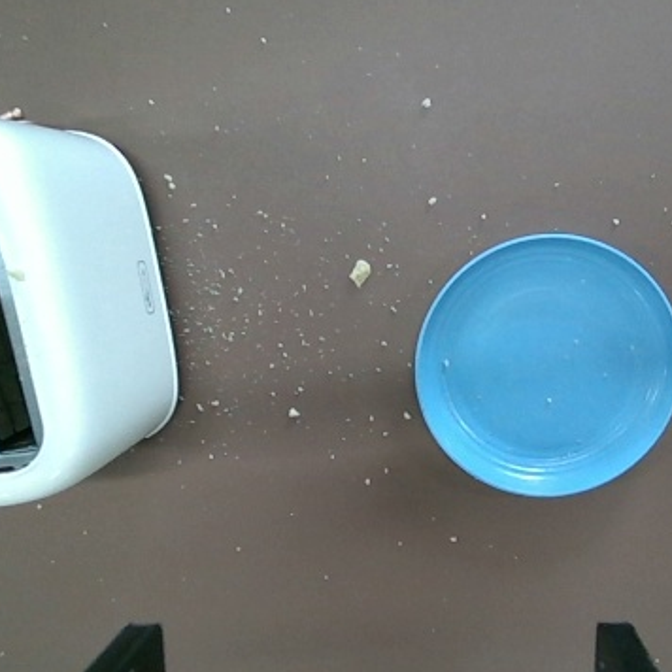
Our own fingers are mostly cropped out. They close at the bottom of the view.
fingers to the toaster at (17,221) how far
Answer:
33.6 cm.
